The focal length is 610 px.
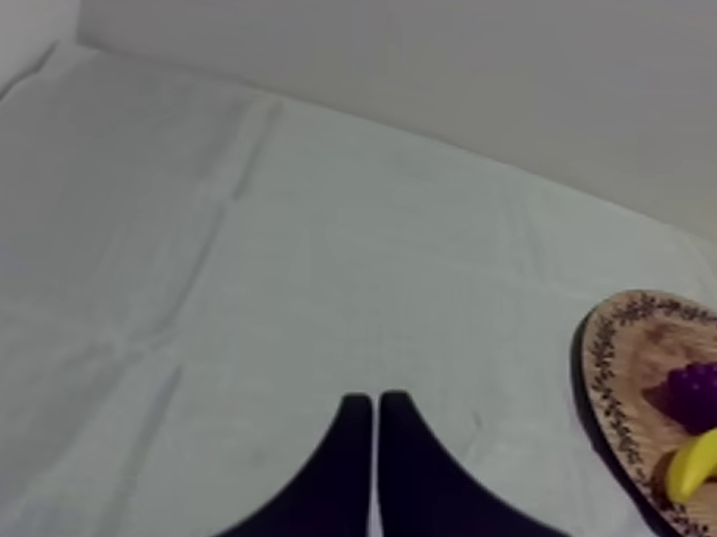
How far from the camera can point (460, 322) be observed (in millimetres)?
451

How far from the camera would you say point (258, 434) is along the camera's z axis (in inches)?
12.88

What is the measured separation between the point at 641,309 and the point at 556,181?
9.16 inches

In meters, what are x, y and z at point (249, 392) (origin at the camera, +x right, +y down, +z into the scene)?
(-0.064, 0.073, 0.348)

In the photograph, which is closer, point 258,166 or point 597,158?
point 258,166

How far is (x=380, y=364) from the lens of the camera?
396 mm

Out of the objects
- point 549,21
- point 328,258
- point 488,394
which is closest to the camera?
point 488,394

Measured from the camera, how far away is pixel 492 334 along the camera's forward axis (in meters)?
0.449

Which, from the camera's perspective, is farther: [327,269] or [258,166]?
[258,166]

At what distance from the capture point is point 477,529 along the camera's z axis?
0.069 meters

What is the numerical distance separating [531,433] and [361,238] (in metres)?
0.212

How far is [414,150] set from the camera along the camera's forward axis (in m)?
0.654

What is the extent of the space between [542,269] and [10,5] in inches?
22.97

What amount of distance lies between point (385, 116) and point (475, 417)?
40.7 cm

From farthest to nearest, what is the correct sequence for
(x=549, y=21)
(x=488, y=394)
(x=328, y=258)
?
(x=549, y=21), (x=328, y=258), (x=488, y=394)

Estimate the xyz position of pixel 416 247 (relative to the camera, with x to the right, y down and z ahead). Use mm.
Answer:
(49, -18, 512)

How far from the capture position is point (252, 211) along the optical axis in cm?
48.8

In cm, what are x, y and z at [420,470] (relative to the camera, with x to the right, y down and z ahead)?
(0.9, 3.1, 8.8)

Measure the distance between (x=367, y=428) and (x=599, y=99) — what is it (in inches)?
25.26

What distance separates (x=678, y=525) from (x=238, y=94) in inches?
23.01

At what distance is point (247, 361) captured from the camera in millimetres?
367

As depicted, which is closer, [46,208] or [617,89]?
[46,208]

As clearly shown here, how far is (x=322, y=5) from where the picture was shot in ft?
2.015
